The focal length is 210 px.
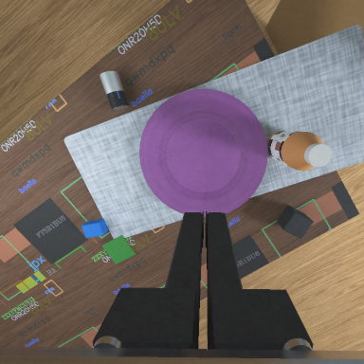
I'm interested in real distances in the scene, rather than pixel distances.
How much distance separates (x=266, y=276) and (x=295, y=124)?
116.8cm

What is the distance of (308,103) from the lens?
37.5cm

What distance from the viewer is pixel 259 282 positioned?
50.21 inches

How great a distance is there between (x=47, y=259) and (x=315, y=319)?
160.3 centimetres

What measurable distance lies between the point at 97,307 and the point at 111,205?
29.3 centimetres

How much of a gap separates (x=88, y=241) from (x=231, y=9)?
0.565 metres

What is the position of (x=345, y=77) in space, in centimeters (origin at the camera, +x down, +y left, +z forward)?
(-19.7, -30.7, 35.5)

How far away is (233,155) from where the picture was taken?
416mm

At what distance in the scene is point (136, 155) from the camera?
448 mm

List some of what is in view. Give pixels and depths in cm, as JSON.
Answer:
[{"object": "battery", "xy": [114, 90], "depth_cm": 39.2}, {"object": "bottle", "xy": [299, 150], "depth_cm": 27.7}, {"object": "block", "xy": [95, 227], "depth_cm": 47.8}, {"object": "cube", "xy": [294, 222], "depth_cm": 39.5}, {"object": "plate", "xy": [203, 151], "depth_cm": 42.3}, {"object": "tile", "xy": [118, 249], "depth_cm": 51.0}]

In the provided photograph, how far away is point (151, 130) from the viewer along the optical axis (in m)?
0.418

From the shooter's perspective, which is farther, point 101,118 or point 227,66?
point 101,118

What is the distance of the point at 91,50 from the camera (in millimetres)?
1072

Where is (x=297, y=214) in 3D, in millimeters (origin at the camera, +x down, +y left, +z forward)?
(65, -234, 390)

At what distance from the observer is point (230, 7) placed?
35.9 centimetres

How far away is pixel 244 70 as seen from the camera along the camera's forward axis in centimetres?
37.8
